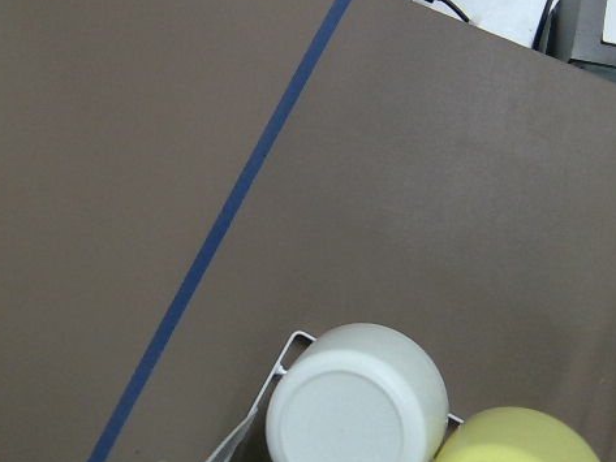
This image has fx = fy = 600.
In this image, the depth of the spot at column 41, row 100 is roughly 410 mm.
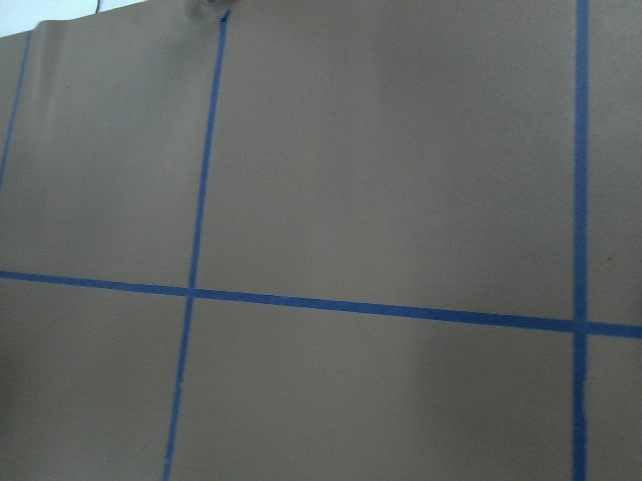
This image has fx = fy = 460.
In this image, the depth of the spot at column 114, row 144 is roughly 629 mm.
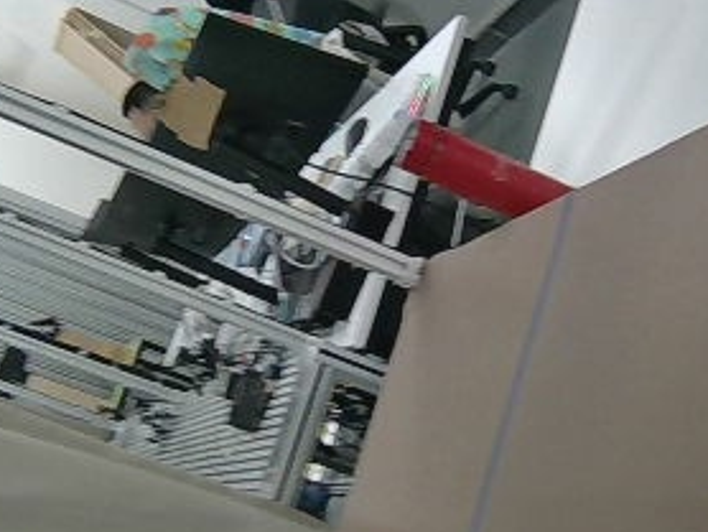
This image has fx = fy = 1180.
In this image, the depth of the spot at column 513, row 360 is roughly 1148 mm.
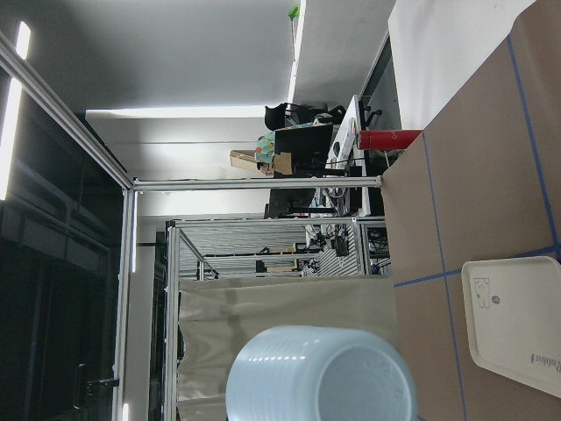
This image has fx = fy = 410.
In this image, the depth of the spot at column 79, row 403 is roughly 1185 mm.
